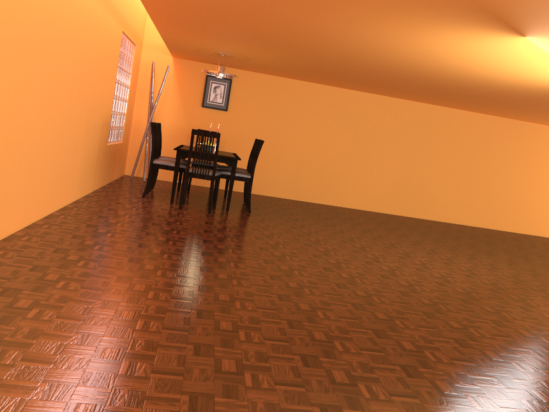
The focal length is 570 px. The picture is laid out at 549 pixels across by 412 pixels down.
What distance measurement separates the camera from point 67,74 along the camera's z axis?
4232 mm

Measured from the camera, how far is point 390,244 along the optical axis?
5.54 metres

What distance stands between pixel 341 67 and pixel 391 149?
101 inches

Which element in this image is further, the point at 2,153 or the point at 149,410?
the point at 2,153

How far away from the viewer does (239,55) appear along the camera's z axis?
257 inches

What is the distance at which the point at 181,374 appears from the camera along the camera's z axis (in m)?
1.95

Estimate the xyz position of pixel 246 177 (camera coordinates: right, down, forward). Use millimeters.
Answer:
(-299, -305, 6133)

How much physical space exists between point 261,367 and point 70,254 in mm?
1646

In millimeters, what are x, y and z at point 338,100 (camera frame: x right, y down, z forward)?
(933, -1531, 8157)

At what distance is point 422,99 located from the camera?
7.90 metres

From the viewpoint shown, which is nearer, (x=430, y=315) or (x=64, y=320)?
(x=64, y=320)

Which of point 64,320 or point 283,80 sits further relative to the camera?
point 283,80

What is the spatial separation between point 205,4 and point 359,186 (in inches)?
187

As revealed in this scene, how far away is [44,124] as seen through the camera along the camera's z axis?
3846 millimetres

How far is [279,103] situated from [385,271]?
4.42 metres

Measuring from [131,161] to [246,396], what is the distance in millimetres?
6519

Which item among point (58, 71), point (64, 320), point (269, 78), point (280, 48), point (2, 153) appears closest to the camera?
point (64, 320)

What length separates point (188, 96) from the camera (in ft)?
26.0

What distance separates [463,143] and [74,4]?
6137 millimetres

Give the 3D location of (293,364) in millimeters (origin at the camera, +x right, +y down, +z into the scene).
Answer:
(73, 605, 2181)

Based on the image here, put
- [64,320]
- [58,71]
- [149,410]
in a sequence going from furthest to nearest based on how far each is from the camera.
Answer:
[58,71]
[64,320]
[149,410]

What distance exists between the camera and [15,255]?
3.09 m

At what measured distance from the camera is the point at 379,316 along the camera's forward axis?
9.84ft
